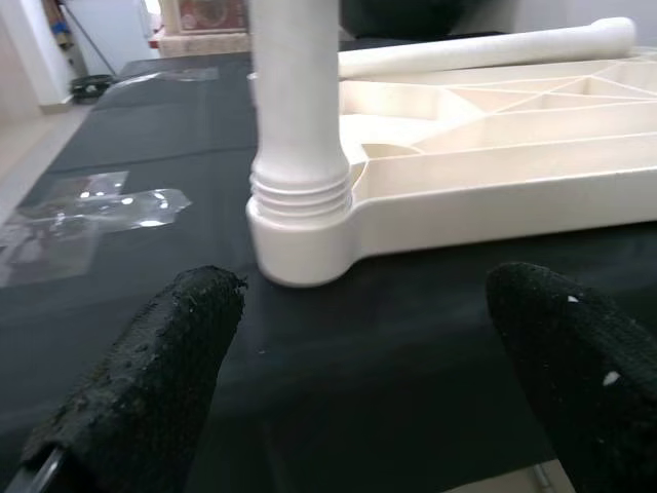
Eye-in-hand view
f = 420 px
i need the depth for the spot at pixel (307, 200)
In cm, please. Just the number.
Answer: 18.5
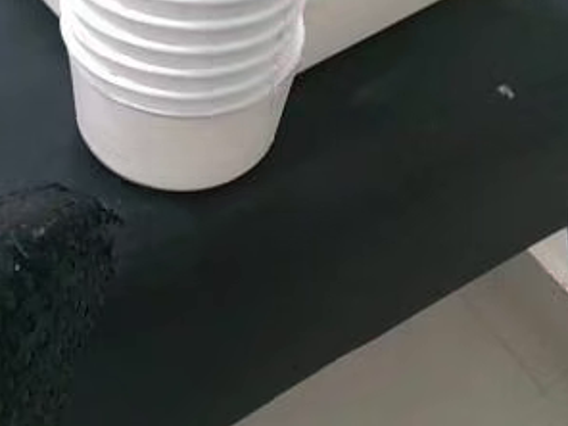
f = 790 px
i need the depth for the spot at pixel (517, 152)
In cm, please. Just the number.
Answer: 24.8
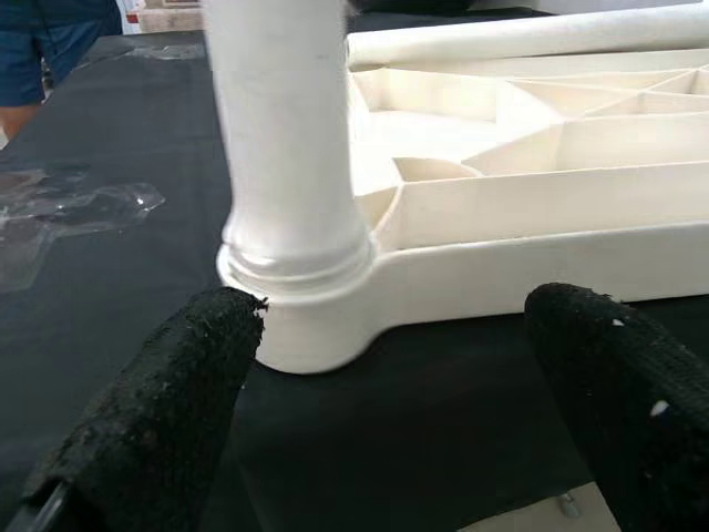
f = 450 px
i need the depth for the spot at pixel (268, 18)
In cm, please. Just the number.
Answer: 10.7
